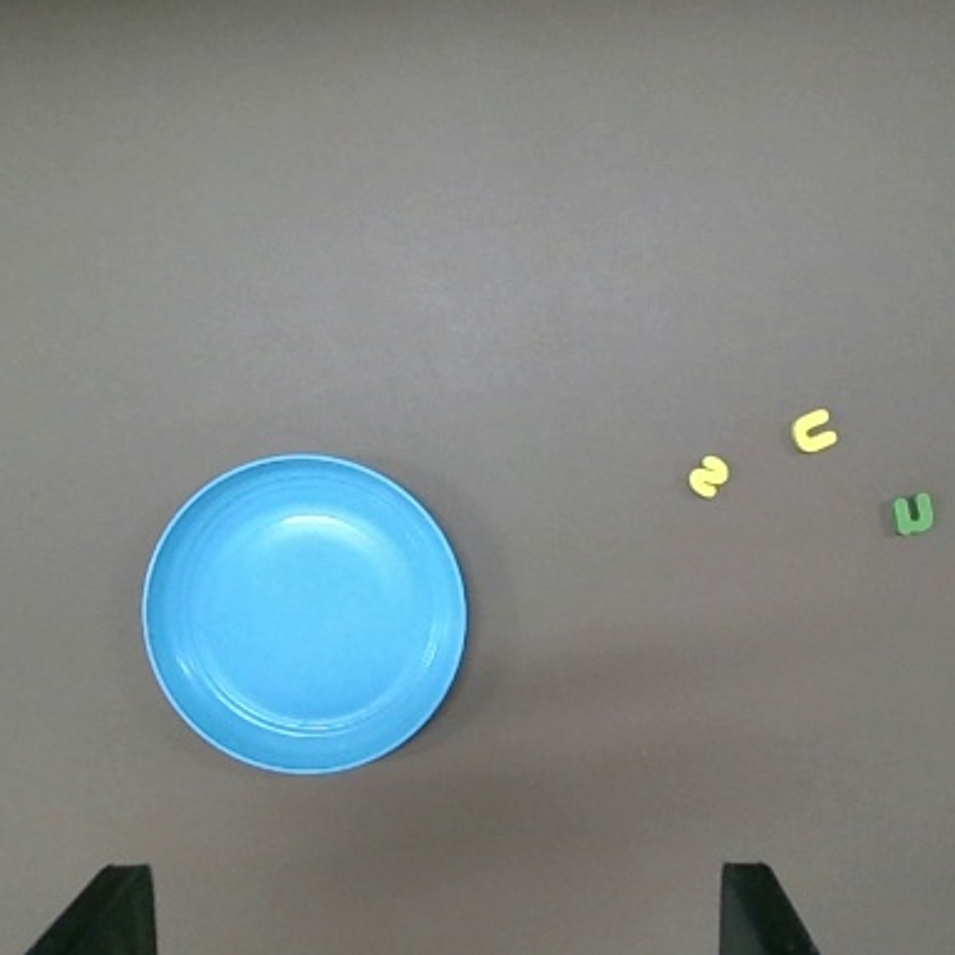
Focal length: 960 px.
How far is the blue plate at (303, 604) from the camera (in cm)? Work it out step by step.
Real size: about 19.7 cm
Edges: (145, 613), (465, 613)
Size in the image = 465 - 145 = 320 px
Distance from the camera = focal length * real size / size in the image = 960 * 19.7 / 320 = 59.1 cm
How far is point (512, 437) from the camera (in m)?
0.607
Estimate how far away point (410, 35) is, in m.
0.589
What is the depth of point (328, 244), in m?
0.598
